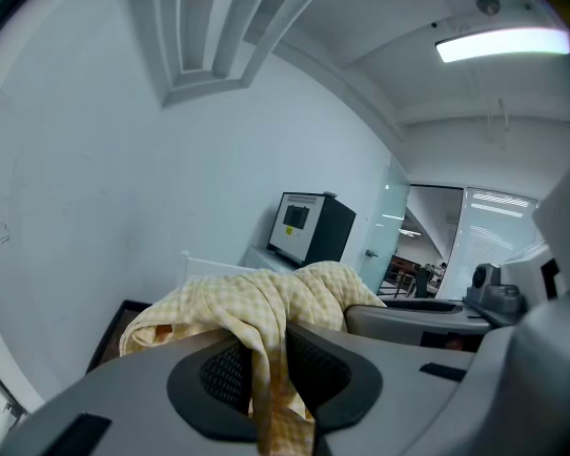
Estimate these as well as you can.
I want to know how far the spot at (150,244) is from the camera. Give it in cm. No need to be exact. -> About 89cm
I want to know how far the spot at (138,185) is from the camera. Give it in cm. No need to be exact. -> About 80cm
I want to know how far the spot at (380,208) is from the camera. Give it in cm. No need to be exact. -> About 199cm
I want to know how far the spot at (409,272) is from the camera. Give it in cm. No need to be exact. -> About 406cm
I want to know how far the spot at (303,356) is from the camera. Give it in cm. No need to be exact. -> About 8cm
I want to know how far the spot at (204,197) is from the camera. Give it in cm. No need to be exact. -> About 104cm
